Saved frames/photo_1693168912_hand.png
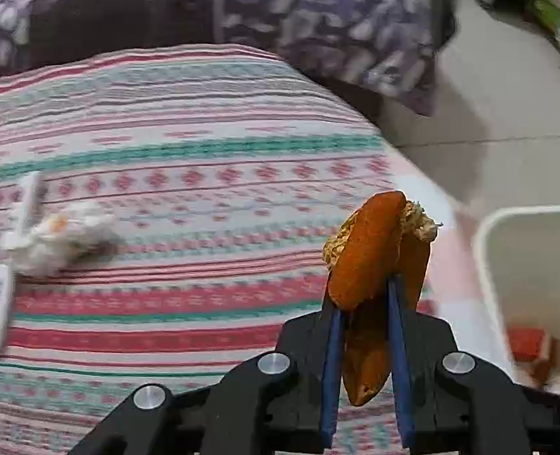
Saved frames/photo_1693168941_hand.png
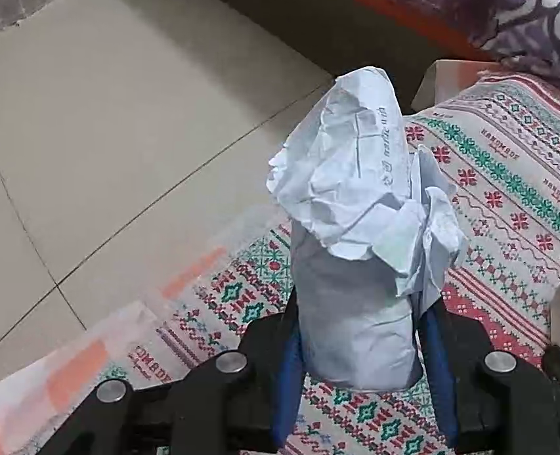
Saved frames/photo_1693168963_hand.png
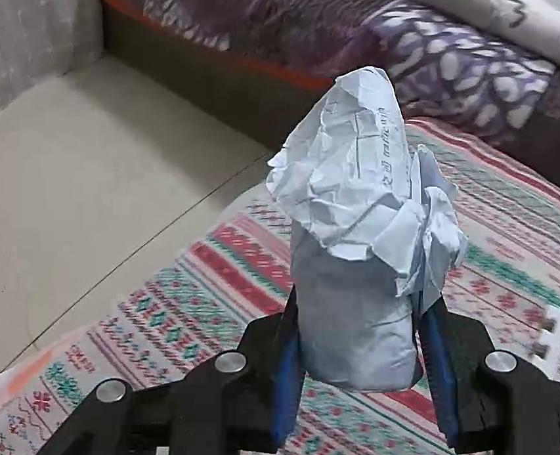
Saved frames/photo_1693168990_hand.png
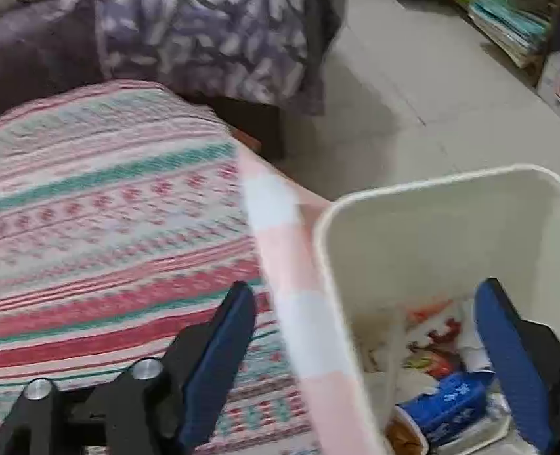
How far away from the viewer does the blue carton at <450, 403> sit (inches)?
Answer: 15.3
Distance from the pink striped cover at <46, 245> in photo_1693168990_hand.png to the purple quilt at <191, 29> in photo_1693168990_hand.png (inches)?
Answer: 12.0
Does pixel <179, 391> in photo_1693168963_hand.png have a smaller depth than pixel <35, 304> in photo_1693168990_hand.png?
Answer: yes
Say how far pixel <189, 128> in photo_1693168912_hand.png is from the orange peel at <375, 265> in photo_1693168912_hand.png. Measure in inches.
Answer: 10.9
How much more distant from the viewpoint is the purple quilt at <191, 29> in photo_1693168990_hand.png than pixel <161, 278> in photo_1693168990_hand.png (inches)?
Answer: 6.7
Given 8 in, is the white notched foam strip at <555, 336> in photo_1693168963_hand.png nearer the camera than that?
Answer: no
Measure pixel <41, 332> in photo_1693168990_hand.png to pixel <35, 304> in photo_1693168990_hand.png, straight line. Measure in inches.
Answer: 1.0
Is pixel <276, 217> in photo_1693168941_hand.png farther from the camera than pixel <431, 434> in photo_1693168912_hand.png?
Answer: yes
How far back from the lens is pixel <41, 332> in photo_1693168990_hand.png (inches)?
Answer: 10.3
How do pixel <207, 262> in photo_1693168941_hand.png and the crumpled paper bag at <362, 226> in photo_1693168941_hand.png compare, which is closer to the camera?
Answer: crumpled paper bag at <362, 226> in photo_1693168941_hand.png
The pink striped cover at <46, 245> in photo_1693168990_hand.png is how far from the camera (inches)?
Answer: 12.1
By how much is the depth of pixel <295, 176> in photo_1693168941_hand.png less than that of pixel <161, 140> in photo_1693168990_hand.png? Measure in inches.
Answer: 10.7
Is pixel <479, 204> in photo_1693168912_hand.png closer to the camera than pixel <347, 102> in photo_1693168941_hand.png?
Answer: no
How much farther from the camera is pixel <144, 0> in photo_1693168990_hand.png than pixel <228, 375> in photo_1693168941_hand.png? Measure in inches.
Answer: 13.9
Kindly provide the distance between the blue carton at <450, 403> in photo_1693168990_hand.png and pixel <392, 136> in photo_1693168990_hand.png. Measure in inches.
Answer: 19.7
